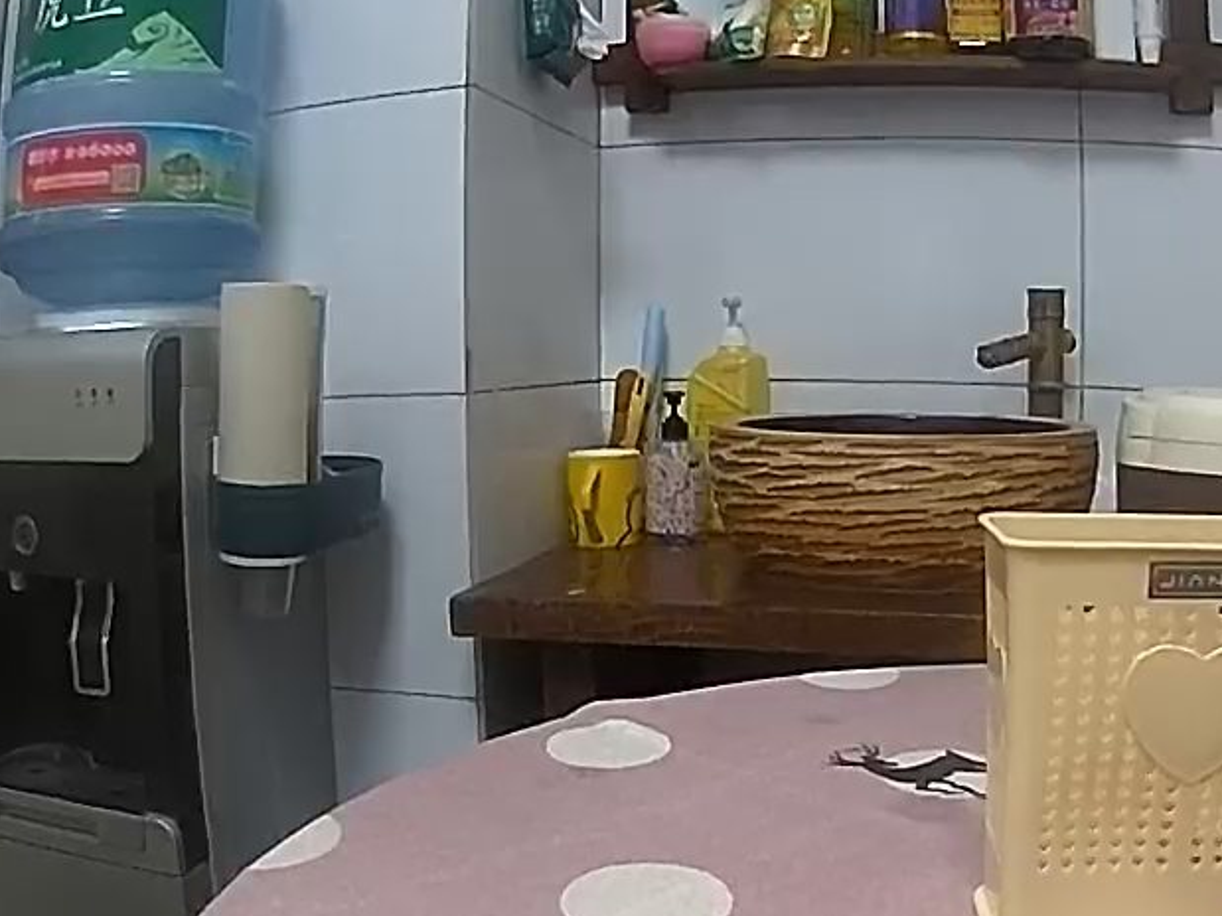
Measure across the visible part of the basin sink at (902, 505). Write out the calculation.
Real size ≈ 13.8 cm
Edges: (902, 575), (904, 417)
Size in the image = sqrt((904 - 902)^2 + (575 - 417)^2) = 158 px
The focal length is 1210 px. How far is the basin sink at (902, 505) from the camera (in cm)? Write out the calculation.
Depth = focal length * real size / size in the image = 1210 * 13.8 / 158 = 105.7 cm
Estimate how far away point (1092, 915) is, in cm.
41.8
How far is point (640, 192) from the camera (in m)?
1.465
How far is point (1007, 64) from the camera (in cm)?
126.2
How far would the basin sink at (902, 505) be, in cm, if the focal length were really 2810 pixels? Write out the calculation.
Depth = focal length * real size / size in the image = 2810 * 13.8 / 158 = 245.4 cm
